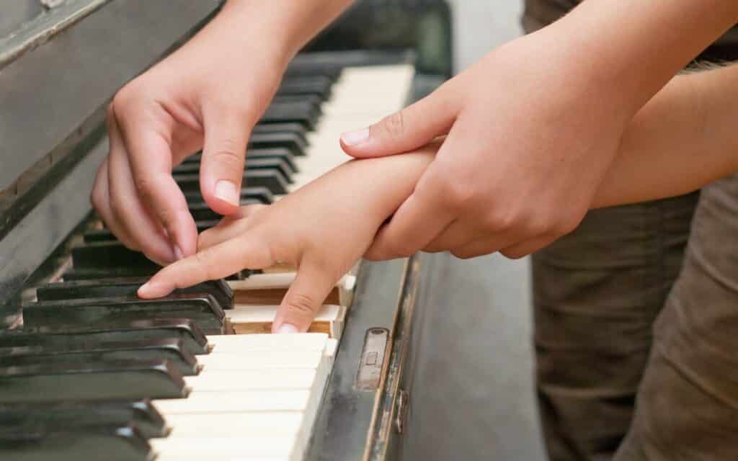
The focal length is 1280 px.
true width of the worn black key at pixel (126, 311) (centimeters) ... 0.9
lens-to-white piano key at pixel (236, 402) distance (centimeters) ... 44.1
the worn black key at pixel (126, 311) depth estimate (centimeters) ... 49.2
